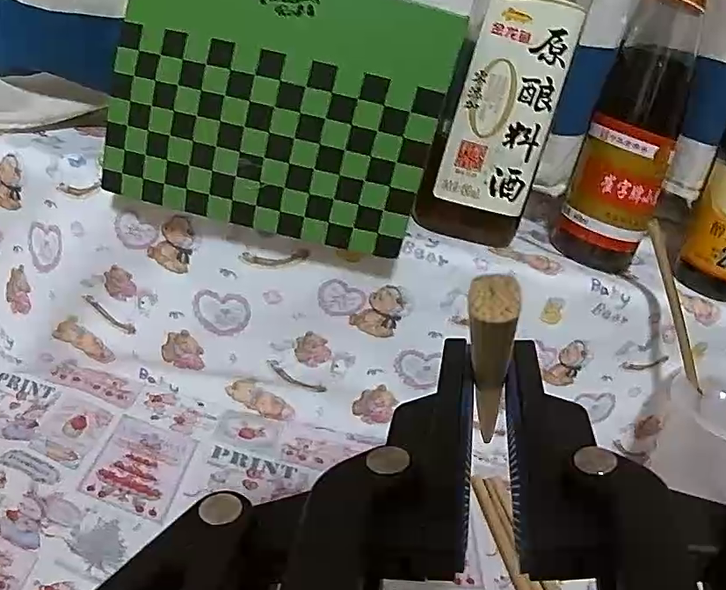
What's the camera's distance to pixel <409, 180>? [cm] 26.8
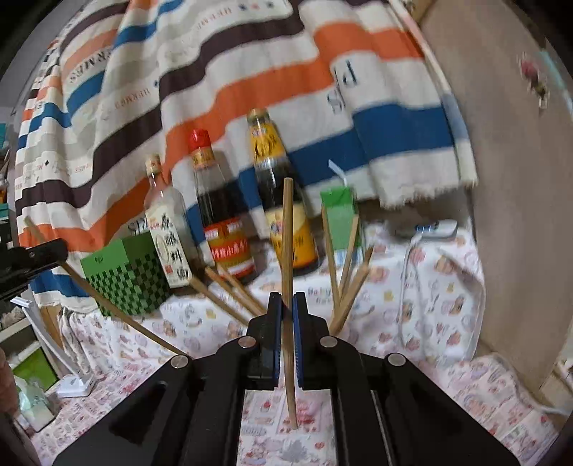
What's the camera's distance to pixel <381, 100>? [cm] 19.4
